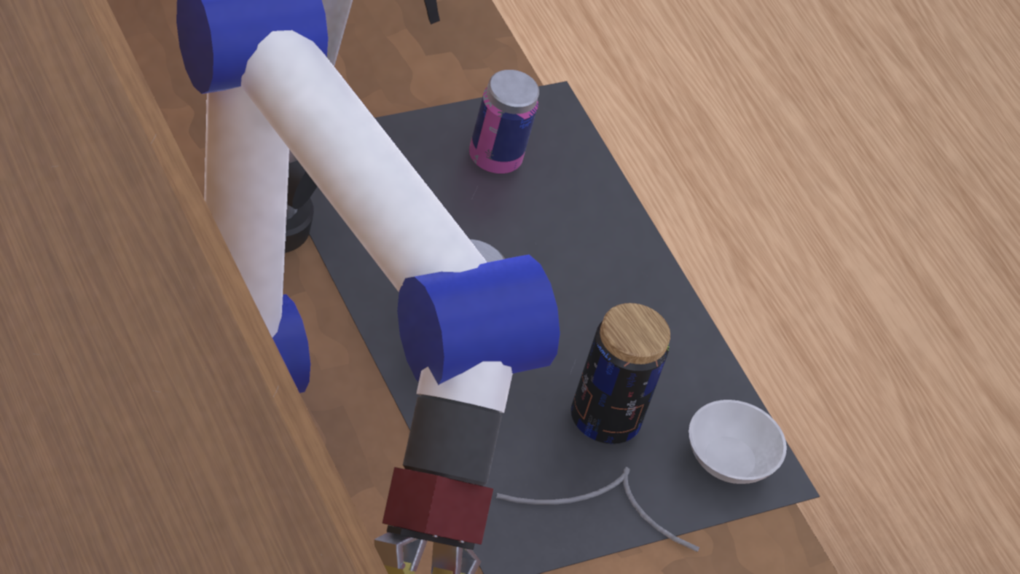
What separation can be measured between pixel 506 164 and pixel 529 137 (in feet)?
0.25

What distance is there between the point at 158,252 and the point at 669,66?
7.904 feet

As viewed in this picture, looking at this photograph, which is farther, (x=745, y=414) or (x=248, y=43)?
(x=745, y=414)

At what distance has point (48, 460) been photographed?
2616 millimetres

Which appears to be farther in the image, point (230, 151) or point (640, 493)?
point (640, 493)

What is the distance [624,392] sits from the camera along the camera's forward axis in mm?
2680

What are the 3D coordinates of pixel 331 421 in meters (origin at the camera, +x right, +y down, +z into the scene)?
(-0.178, 0.134, 2.701)

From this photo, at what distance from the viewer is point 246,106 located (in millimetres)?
2401

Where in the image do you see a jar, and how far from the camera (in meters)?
[621, 374], 2.660 meters

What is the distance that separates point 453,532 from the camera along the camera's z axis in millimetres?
2261

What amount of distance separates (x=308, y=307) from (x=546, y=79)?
1673 mm

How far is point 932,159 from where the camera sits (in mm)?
4457

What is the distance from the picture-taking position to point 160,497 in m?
2.29

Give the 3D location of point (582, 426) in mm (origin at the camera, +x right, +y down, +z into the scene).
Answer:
(73, 141, 2738)

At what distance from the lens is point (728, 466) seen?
108.41 inches

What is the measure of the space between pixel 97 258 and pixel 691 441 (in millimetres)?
694

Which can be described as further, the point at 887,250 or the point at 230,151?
the point at 887,250

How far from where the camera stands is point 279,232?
8.205 ft
